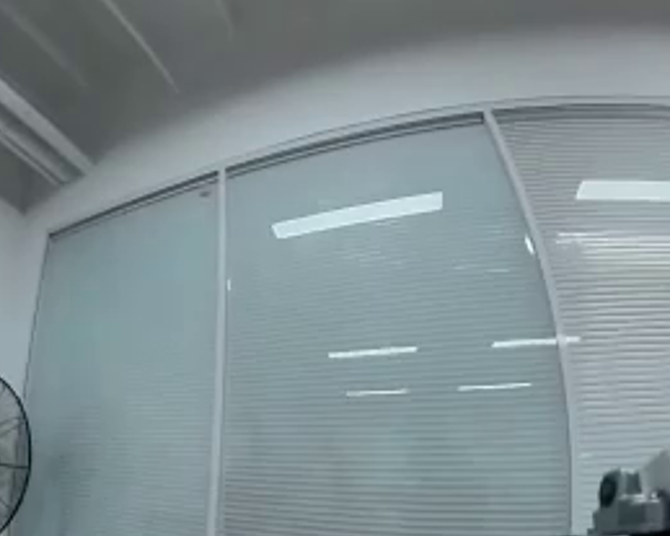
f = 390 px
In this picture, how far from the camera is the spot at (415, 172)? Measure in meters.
1.603 m
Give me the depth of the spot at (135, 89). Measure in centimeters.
221.5 cm
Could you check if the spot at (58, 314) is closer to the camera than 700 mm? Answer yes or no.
no
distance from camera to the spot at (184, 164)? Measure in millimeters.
1814 mm
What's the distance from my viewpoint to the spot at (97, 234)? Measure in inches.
68.3 in
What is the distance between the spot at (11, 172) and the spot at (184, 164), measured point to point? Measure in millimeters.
1224 mm
